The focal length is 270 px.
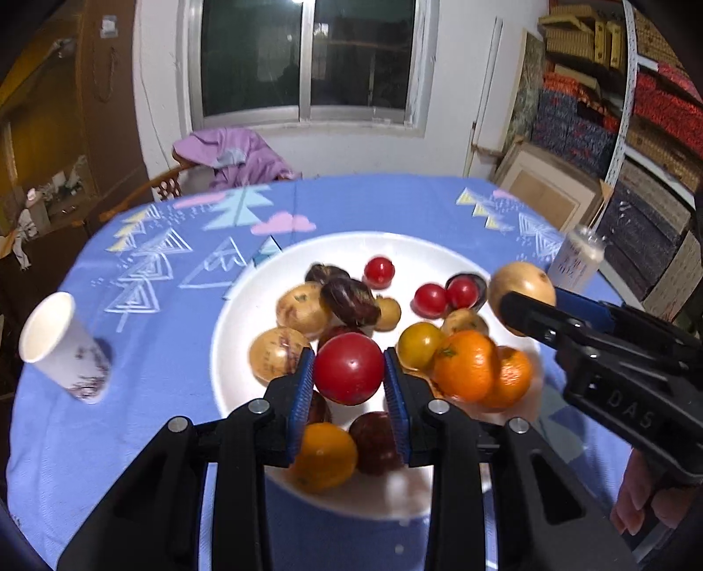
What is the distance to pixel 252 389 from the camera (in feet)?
0.565

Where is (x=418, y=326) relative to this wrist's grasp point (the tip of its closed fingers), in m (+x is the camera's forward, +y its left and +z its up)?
(0.057, -0.051, 0.008)

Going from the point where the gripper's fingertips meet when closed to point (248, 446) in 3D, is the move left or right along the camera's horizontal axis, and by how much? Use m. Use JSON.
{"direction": "left", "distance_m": 0.026}

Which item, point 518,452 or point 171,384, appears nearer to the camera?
point 518,452

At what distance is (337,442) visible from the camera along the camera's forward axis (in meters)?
0.116

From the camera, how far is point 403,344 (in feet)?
0.608

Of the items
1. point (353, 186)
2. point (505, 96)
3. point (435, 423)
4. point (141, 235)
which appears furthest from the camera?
point (505, 96)

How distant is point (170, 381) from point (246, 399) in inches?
3.29

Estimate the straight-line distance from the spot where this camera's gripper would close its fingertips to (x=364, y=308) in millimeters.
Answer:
62

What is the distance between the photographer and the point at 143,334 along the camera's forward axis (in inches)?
8.23

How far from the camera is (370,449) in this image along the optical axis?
4.83 inches

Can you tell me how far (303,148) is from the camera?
112.6cm

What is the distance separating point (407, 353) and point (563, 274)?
27.0cm

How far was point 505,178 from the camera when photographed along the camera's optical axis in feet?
3.933

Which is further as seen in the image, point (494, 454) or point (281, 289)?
point (281, 289)

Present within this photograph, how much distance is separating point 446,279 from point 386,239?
76mm

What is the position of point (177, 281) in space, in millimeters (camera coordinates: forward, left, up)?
(266, 195, 10)

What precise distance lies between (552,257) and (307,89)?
122.1cm

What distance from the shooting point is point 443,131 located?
115.4 centimetres

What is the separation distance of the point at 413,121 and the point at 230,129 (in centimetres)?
90.8

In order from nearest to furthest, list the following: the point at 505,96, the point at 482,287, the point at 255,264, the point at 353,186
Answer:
the point at 482,287 → the point at 255,264 → the point at 353,186 → the point at 505,96

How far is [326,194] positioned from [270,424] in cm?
39.5

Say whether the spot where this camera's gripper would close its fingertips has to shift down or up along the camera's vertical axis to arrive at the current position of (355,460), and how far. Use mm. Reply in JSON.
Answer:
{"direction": "down", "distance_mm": 51}

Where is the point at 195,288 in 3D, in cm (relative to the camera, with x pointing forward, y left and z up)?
(26.0, 16.4, 0.1)

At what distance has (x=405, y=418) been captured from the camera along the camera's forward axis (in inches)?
3.10

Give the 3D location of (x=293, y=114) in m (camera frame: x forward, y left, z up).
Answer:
(1.094, 0.260, 0.848)
